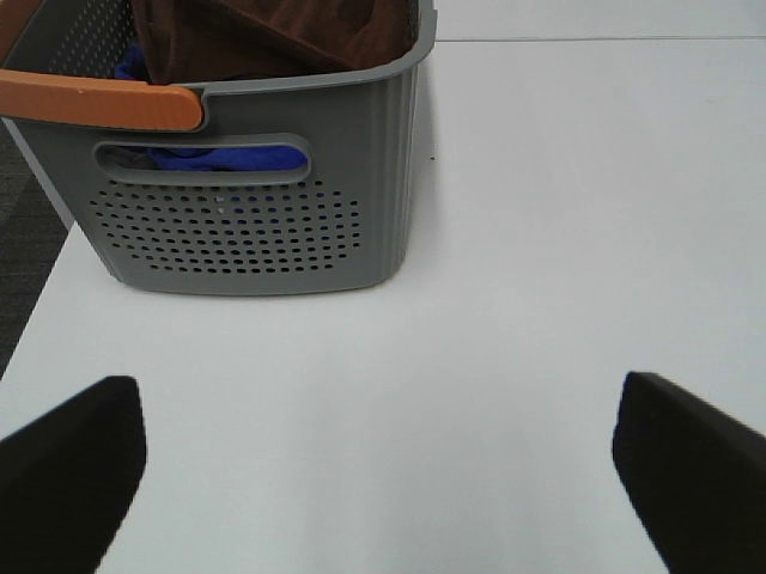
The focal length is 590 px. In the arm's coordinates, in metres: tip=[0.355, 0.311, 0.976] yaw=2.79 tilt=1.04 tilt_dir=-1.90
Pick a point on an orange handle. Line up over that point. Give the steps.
Orange handle: at (96, 98)
Spot straight below the gripper: below the image
Error right in the image ≈ -0.146 m
Error up in the image ≈ 0.205 m
Image right, in the arm's axes = (cos(yaw), sin(yaw)) = (cos(2.79), sin(2.79)) = (-0.939, 0.344)
Image up, in the arm's axes = (-sin(yaw), cos(yaw)) = (-0.344, -0.939)
Move = error right * image right + error up * image up = -0.146 * (-0.939, 0.344) + 0.205 * (-0.344, -0.939) = (0.067, -0.243) m
Target = tip + move = (0.355, 0.311) + (0.067, -0.243) = (0.422, 0.068) m
Distance to move = sqrt(0.067^2 + (-0.243)^2) = 0.252 m
Lined up before the move (within 0.02 m)? 0.252 >= 0.02, so no
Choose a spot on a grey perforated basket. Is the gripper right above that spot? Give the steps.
Grey perforated basket: at (257, 197)
Spot straight below the gripper: below the image
Error right in the image ≈ -0.078 m
Error up in the image ≈ 0.211 m
Image right, in the arm's axes = (cos(yaw), sin(yaw)) = (cos(2.79), sin(2.79)) = (-0.939, 0.344)
Image up, in the arm's axes = (-sin(yaw), cos(yaw)) = (-0.344, -0.939)
Move = error right * image right + error up * image up = -0.078 * (-0.939, 0.344) + 0.211 * (-0.344, -0.939) = (0.001, -0.225) m
Target = tip + move = (0.355, 0.311) + (0.001, -0.225) = (0.356, 0.086) m
Distance to move = sqrt(0.001^2 + (-0.225)^2) = 0.225 m
Lined up (within 0.02 m)? 0.225 >= 0.02, so no
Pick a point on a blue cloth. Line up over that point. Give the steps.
Blue cloth: at (210, 156)
Spot straight below the gripper: below the image
Error right in the image ≈ -0.106 m
Error up in the image ≈ 0.227 m
Image right, in the arm's axes = (cos(yaw), sin(yaw)) = (cos(2.79), sin(2.79)) = (-0.939, 0.344)
Image up, in the arm's axes = (-sin(yaw), cos(yaw)) = (-0.344, -0.939)
Move = error right * image right + error up * image up = -0.106 * (-0.939, 0.344) + 0.227 * (-0.344, -0.939) = (0.021, -0.250) m
Target = tip + move = (0.355, 0.311) + (0.021, -0.250) = (0.376, 0.061) m
Distance to move = sqrt(0.021^2 + (-0.250)^2) = 0.251 m
Lined up before the move (within 0.02 m)? 0.251 >= 0.02, so no
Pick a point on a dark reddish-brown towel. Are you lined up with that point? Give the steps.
Dark reddish-brown towel: at (274, 35)
Spot straight below the gripper: below the image
Error right in the image ≈ -0.082 m
Error up in the image ≈ 0.369 m
Image right, in the arm's axes = (cos(yaw), sin(yaw)) = (cos(2.79), sin(2.79)) = (-0.939, 0.344)
Image up, in the arm's axes = (-sin(yaw), cos(yaw)) = (-0.344, -0.939)
Move = error right * image right + error up * image up = -0.082 * (-0.939, 0.344) + 0.369 * (-0.344, -0.939) = (-0.050, -0.375) m
Target = tip + move = (0.355, 0.311) + (-0.050, -0.375) = (0.305, -0.064) m
Distance to move = sqrt((-0.050)^2 + (-0.375)^2) = 0.378 m
Lined up (within 0.02 m)? 0.378 >= 0.02, so no
